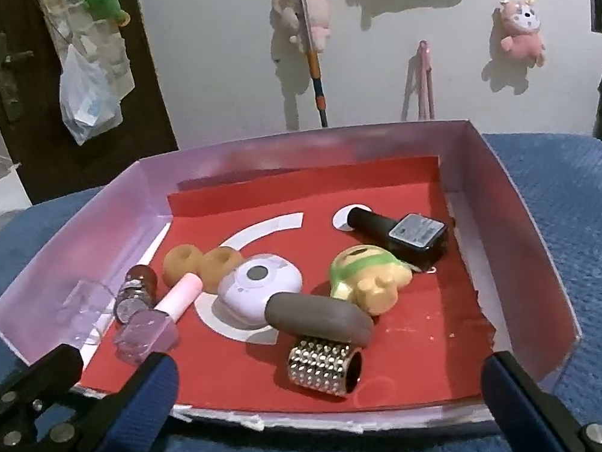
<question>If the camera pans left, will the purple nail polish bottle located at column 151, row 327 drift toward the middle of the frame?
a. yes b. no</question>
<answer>a. yes</answer>
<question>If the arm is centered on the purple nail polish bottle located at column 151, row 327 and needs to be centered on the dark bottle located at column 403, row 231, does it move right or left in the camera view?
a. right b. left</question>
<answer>a. right</answer>
